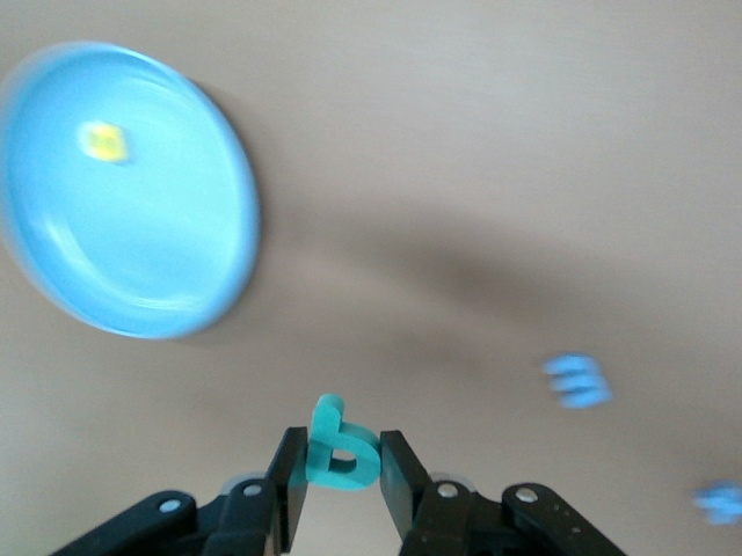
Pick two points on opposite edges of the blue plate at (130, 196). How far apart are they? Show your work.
Physical size ≈ 19.4 cm
Edge pixels: (129, 51), (129, 335)
Size in pixels = 335 − 51 = 284 px
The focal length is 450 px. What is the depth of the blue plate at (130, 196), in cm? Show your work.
Depth = focal length × physical size ÷ size in pixels = 450 × 19.4 ÷ 284 = 30.7 cm
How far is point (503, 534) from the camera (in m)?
0.099
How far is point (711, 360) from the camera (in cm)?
28.2
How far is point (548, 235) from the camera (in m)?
0.281
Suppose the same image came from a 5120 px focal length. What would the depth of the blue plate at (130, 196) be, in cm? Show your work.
Depth = focal length × physical size ÷ size in pixels = 5120 × 19.4 ÷ 284 = 349.7 cm
